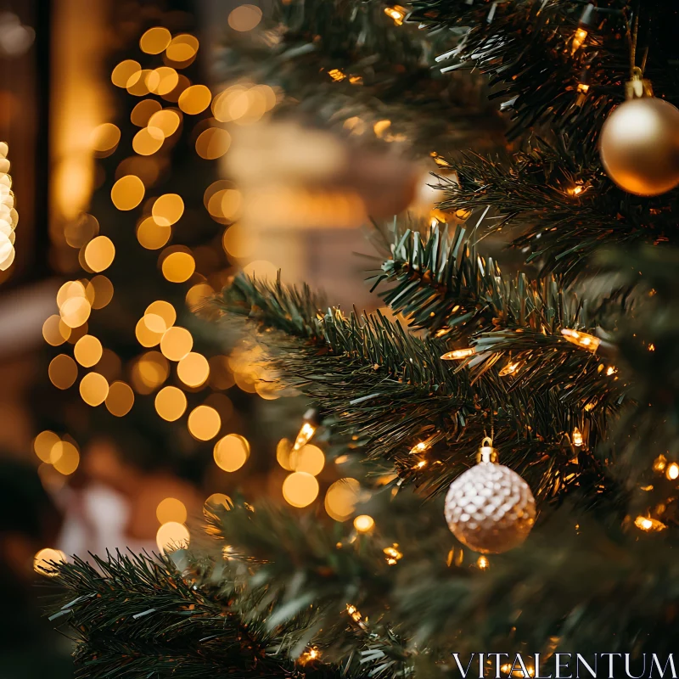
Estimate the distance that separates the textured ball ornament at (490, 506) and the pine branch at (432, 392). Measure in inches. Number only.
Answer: 3.9
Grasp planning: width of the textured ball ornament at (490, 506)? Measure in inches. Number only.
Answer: 2.2
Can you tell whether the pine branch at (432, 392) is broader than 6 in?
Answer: no
